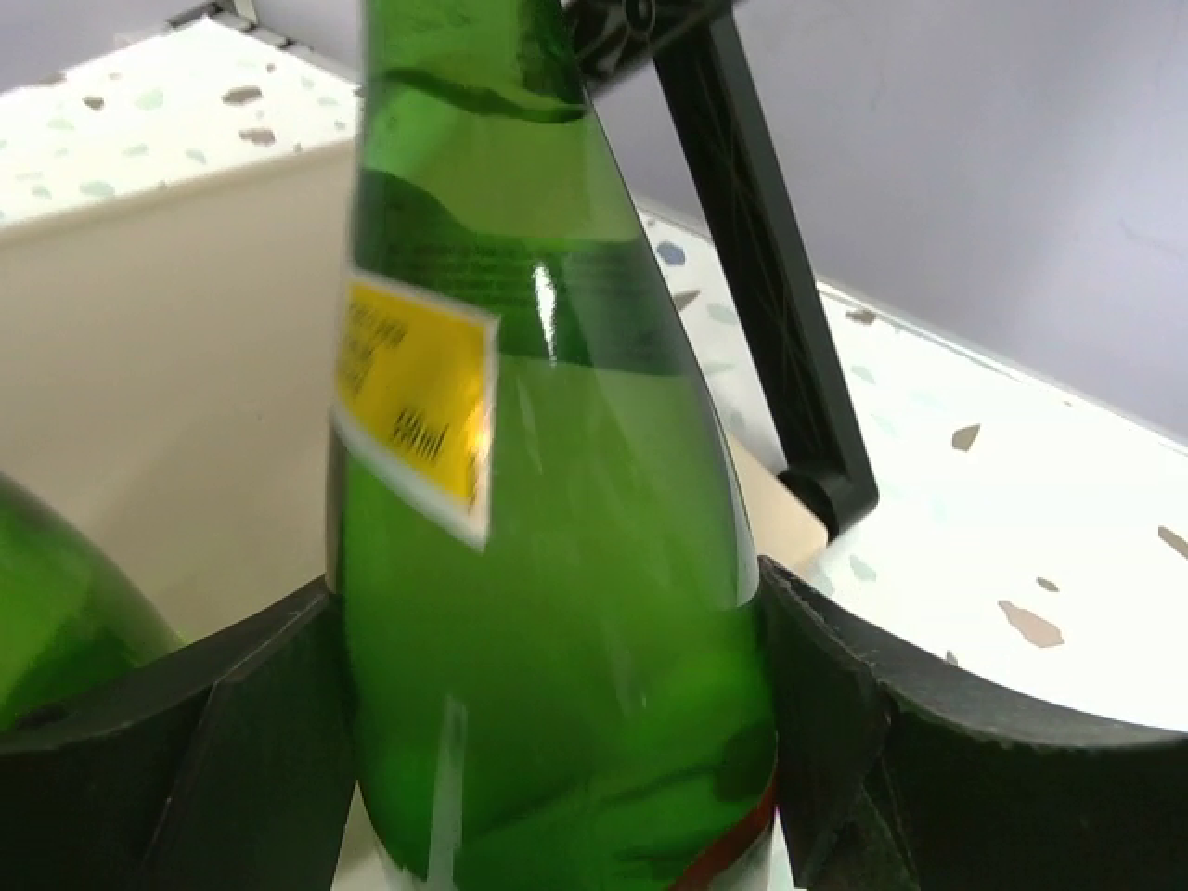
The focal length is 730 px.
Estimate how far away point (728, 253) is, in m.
0.216
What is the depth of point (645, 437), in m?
0.091
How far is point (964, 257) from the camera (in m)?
0.320
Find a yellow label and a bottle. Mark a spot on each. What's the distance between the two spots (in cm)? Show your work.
Yellow label: pixel (414, 379), depth ≈ 9.0 cm
Bottle: pixel (542, 574), depth ≈ 8.8 cm
Gap across the image ≈ 2.9 cm
Depth gap = 9.0 - 8.8 = 0.2 cm
Straight-line distance = sqrt(gap across the image^2 + depth gap^2) = sqrt(2.9^2 + 0.2^2) = 2.9 cm
